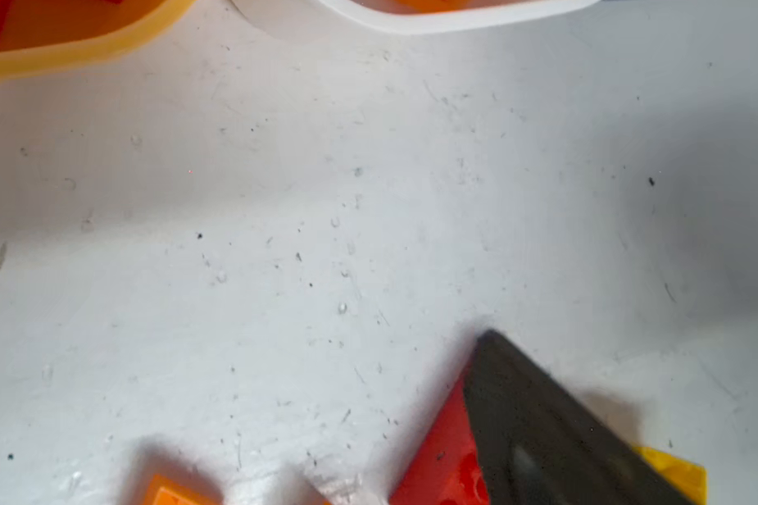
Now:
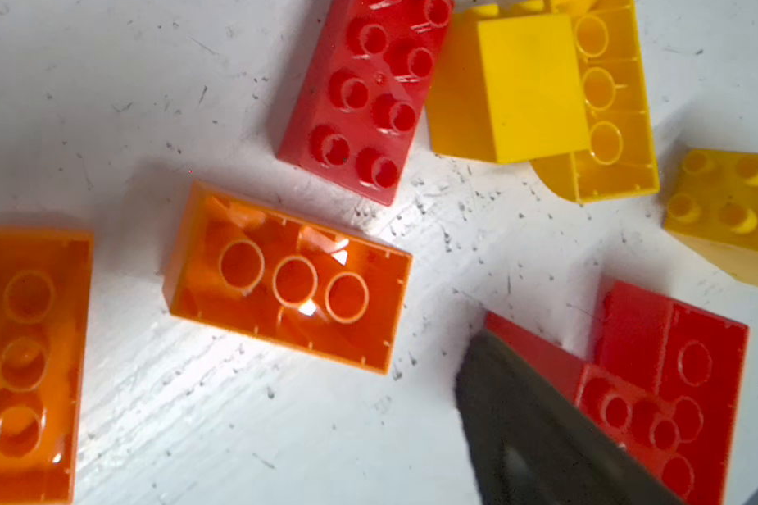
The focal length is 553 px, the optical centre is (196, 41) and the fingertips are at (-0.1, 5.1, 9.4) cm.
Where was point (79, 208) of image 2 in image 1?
[225, 482]
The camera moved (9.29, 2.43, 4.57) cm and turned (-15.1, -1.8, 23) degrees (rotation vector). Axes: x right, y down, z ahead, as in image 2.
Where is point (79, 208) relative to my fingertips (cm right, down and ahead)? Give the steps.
Same point in image 1: (225, 482)
Lens distortion: small
With the camera's turn undone = (225, 482) rotated by (15.1, 1.8, -23) degrees = (357, 245)
Shift in x = 357 - 79 = 278 px
Pixels from centre = 357 - 196 = 161 px
Depth = (focal length · move right - pixels from centre · move ahead) / shift = (553 · 9.29 - 161 · 4.57) / 278 = (5137.37 - 735.77) / 278 = 4401.6 / 278 = 15.8 cm
Right of the camera ≈ -3.4 cm
Down from the camera ≈ 4.5 cm
Offset = (right, down, depth) - fingertips = (-3.4, 4.5, 15.8) - (-0.1, 5.1, 9.4) = (-3.3, -0.6, 6.4) cm
Between the fingers? no
